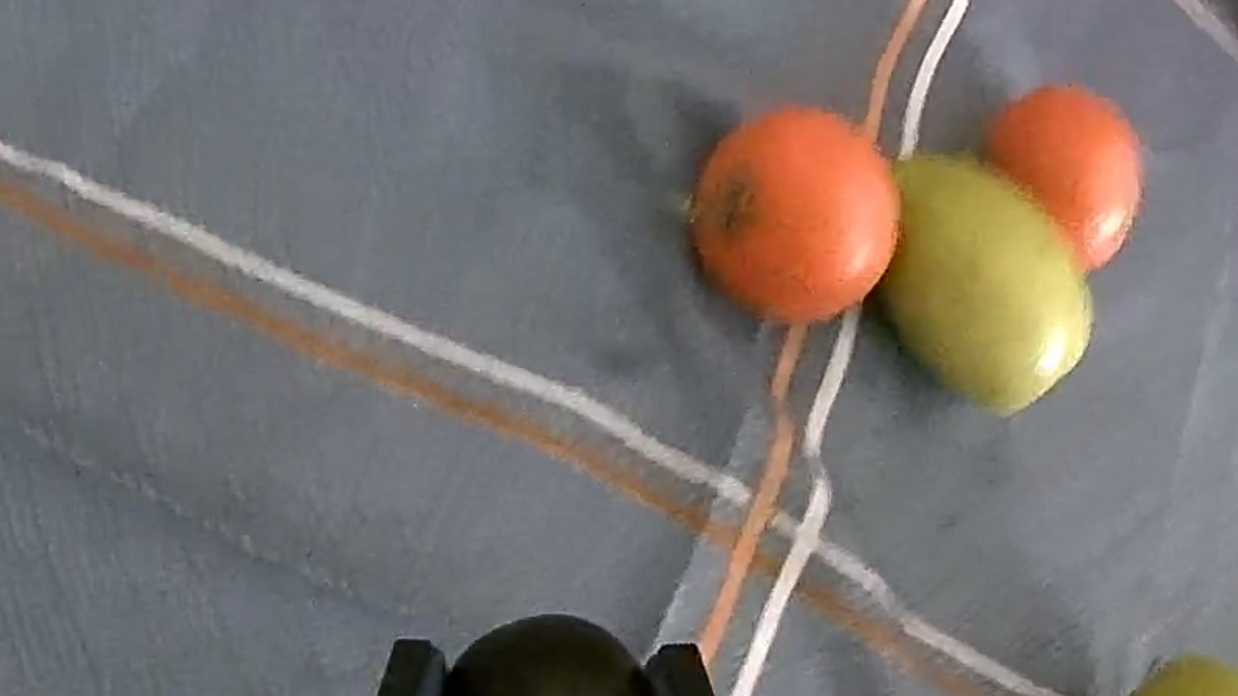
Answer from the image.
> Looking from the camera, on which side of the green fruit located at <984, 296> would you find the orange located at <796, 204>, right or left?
left
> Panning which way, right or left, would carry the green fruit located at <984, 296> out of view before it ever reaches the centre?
left
